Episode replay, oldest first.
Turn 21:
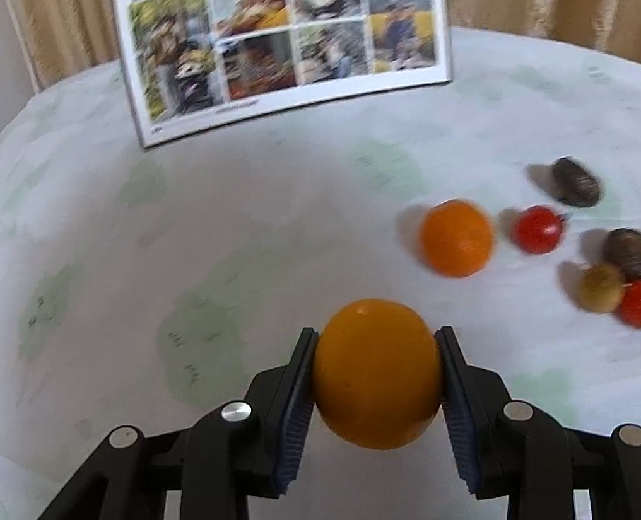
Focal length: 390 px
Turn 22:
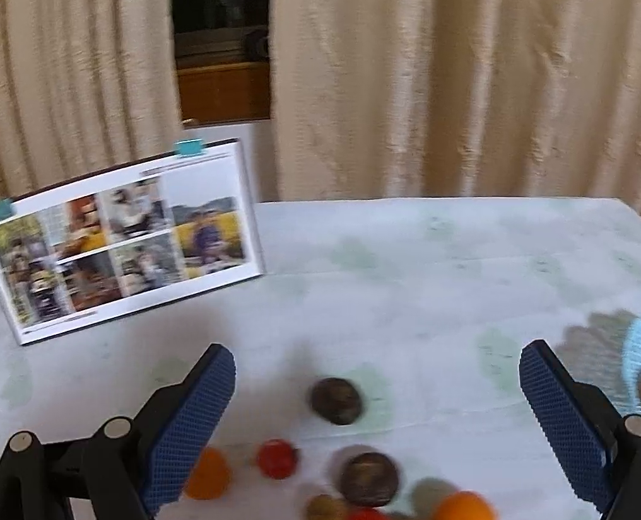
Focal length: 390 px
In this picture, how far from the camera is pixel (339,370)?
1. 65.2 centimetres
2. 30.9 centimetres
2
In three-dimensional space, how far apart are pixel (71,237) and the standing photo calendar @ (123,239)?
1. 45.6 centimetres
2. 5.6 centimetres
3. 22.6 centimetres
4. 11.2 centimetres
2
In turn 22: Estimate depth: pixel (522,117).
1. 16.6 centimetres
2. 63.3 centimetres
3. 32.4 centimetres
2
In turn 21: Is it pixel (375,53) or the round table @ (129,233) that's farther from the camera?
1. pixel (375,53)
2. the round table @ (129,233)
1
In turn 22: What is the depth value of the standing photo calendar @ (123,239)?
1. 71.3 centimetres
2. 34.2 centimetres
2
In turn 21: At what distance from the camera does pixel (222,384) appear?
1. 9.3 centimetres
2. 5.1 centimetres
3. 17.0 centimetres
3
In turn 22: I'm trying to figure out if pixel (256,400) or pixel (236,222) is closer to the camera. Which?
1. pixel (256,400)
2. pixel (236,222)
1
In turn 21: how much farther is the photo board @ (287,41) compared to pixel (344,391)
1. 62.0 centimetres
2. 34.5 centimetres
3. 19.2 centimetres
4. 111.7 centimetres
3
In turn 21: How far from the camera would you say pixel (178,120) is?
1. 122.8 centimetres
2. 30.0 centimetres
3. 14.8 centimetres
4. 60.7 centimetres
2
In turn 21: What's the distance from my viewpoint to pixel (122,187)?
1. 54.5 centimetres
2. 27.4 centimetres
2
